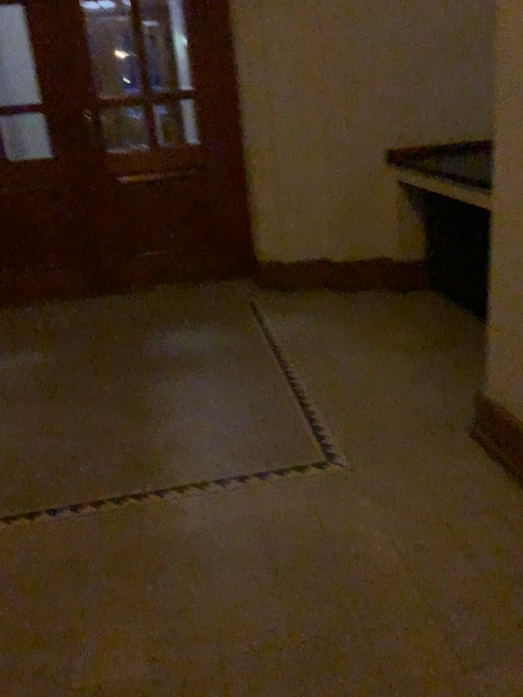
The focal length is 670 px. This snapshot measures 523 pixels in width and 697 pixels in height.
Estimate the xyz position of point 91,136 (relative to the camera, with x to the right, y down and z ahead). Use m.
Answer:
(-1.24, -1.55, 4.91)

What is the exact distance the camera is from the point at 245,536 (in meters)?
2.33

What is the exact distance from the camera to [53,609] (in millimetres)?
2076

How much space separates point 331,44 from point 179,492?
3.19 meters

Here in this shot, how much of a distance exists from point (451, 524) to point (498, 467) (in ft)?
1.34

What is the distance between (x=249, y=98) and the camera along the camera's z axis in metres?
4.68

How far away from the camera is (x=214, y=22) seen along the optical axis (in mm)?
4852

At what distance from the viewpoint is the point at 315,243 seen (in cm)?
489

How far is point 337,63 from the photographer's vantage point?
14.5 ft

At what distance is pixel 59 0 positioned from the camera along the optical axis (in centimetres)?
458

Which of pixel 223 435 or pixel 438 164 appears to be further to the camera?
pixel 438 164

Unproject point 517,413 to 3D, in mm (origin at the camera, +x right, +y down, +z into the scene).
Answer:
(938, 239, 2456)

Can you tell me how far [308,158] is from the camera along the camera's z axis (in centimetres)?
469

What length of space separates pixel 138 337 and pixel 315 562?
2.50 meters

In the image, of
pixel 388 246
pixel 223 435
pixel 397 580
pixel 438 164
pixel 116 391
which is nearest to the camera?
pixel 397 580

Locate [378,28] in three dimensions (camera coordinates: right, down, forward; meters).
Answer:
(0.75, -2.06, 4.28)

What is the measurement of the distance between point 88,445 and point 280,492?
984 mm

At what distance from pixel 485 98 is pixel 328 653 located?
385 cm

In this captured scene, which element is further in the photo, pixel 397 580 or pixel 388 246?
pixel 388 246

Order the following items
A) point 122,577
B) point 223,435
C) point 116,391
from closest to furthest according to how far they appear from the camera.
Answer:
point 122,577, point 223,435, point 116,391

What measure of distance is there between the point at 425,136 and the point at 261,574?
3.38 meters

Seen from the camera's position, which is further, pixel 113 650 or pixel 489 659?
pixel 113 650

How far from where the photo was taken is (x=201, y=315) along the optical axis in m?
4.65
